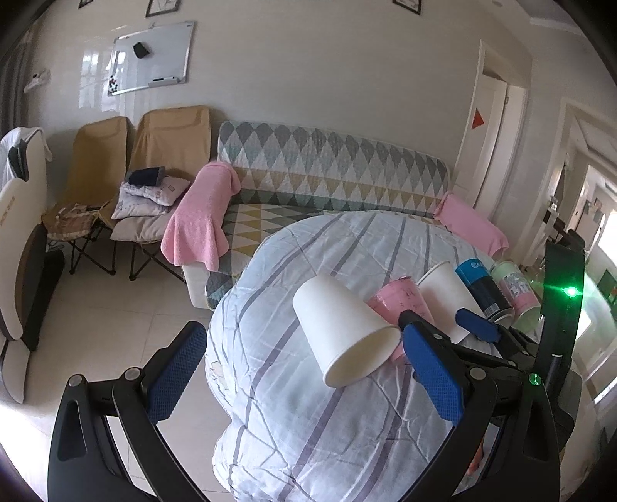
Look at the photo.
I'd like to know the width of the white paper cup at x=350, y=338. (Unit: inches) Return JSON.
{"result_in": 2.3}
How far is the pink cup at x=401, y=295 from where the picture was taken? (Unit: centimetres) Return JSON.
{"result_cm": 20.0}
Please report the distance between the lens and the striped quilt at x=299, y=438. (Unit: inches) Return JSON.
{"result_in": 5.6}
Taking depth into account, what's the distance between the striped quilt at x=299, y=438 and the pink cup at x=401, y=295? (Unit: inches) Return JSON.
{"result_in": 5.9}
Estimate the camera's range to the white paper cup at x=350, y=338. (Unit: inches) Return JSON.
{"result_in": 5.9}
